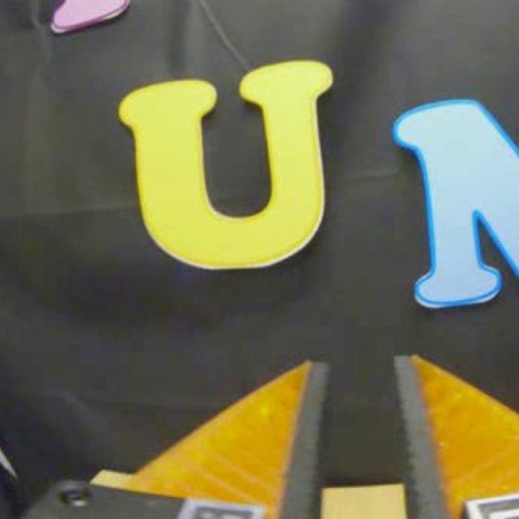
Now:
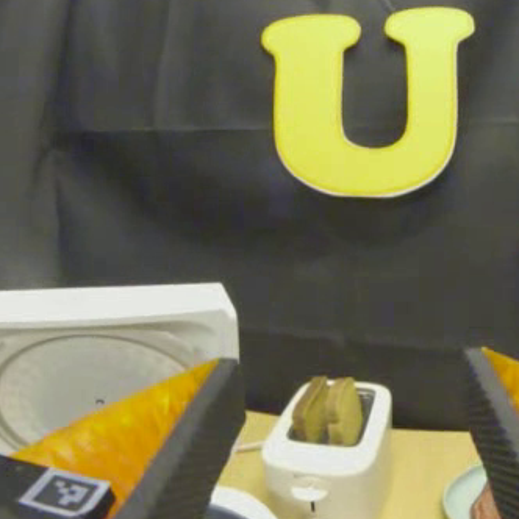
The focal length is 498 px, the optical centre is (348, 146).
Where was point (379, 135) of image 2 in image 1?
[245, 203]
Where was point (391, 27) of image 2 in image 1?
[247, 88]
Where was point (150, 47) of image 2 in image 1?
[17, 125]
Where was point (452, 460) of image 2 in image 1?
[382, 515]
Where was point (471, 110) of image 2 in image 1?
[339, 166]
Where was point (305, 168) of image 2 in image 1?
[177, 243]
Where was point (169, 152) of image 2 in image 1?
[44, 234]
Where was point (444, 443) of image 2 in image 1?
[375, 497]
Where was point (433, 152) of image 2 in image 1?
[303, 215]
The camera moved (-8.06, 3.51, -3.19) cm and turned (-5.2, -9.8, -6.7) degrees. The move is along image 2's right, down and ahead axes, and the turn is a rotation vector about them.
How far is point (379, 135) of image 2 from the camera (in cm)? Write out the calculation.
In image 1: (245, 203)
Lens distortion: too large to triangulate
Depth by eye ≈ 77.6 cm
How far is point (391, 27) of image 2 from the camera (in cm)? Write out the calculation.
In image 1: (247, 88)
Lens distortion: too large to triangulate
Depth by eye ≈ 76.7 cm
